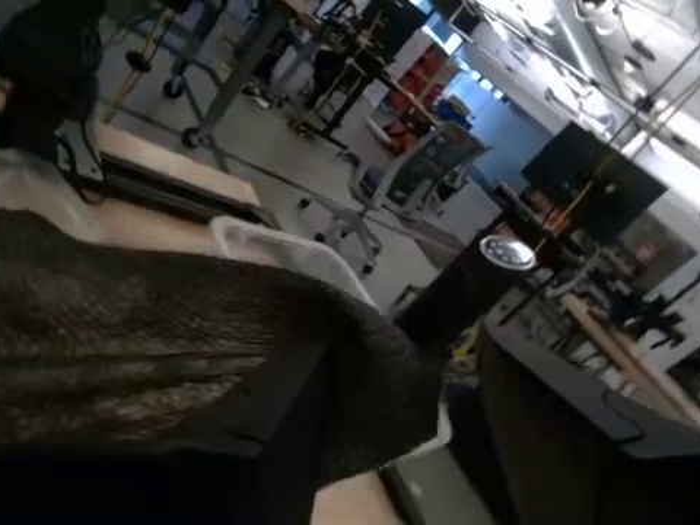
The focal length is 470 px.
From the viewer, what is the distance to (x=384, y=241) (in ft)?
12.487

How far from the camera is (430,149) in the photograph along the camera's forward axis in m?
2.922

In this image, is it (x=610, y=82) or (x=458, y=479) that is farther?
(x=610, y=82)

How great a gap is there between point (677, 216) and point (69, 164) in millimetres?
5338

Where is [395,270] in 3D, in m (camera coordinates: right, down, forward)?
(0.339, 0.060, 3.499)

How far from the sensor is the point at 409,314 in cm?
117.4

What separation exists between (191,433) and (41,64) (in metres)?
0.535

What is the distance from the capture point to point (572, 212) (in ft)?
8.503

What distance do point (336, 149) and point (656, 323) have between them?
325.4 cm

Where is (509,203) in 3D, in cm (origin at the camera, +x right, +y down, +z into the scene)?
(99.0, -36.6, 292.1)

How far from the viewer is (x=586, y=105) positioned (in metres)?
4.825

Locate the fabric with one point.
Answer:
(108, 343)

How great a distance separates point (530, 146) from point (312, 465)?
519.2 centimetres

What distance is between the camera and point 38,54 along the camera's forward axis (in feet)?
1.500

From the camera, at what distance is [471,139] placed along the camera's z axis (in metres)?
3.041

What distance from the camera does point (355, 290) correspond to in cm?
52.6

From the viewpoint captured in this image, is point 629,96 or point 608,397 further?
point 629,96

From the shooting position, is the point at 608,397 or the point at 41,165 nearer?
the point at 608,397
